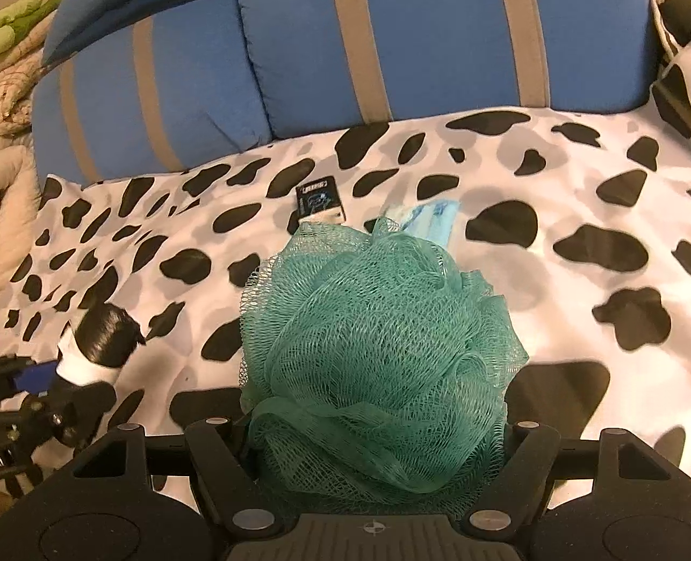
Operator: What distance separates point (345, 92) from the camera in cm?
Robot: 53.8 cm
Operator: What distance separates point (122, 91) from the camera in cm?
Robot: 60.5 cm
Operator: What distance separates point (461, 259) from the camera in cm?
Robot: 34.1 cm
Operator: What distance separates point (474, 114) from the camera in cm?
Robot: 48.8 cm
Operator: What distance separates point (613, 334) from the camera in cm?
Robot: 23.7 cm
Operator: What distance separates point (378, 431) from the camera in cm?
Robot: 8.3 cm
